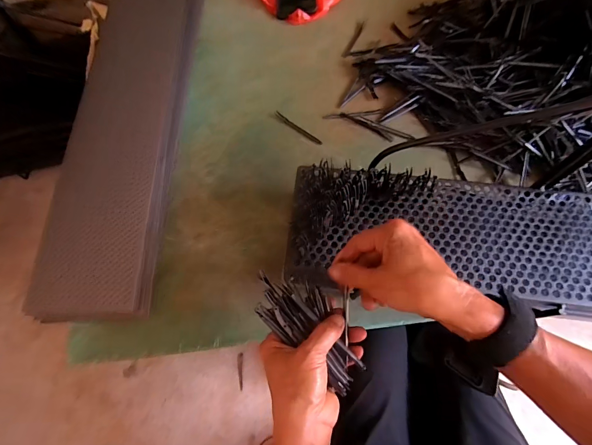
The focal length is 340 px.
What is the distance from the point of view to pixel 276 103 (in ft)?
1.892

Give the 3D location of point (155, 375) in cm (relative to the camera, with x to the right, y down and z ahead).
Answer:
(-38.9, 42.2, 93.5)

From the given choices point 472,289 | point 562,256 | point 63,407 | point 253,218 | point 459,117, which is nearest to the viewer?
point 472,289

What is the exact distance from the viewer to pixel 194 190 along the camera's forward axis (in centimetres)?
51.5

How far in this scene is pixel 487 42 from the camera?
55.9 centimetres

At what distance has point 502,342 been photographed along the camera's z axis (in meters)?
0.249

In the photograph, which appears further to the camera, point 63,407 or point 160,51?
point 63,407

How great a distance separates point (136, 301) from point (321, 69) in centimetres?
47.9

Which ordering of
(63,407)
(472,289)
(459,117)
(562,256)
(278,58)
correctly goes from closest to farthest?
(472,289), (562,256), (459,117), (278,58), (63,407)

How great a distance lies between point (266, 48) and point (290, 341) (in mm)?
526

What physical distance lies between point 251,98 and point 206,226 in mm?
240

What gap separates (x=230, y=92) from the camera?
58.2 centimetres

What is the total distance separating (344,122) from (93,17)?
27.51 inches

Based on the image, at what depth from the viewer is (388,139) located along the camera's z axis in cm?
54.1

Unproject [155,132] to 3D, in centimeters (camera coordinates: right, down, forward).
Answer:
(-22.0, -14.0, 52.8)

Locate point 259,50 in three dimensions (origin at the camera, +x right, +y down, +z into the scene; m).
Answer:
(-0.066, -0.310, 0.611)

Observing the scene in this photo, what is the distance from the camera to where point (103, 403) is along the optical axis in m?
0.914

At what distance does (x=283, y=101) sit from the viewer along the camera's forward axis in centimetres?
57.7

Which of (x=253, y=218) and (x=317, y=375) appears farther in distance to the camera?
(x=253, y=218)

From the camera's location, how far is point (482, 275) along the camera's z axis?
0.379 metres

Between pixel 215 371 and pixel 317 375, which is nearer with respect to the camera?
pixel 317 375

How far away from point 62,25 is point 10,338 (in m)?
1.016

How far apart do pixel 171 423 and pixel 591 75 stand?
1147 mm
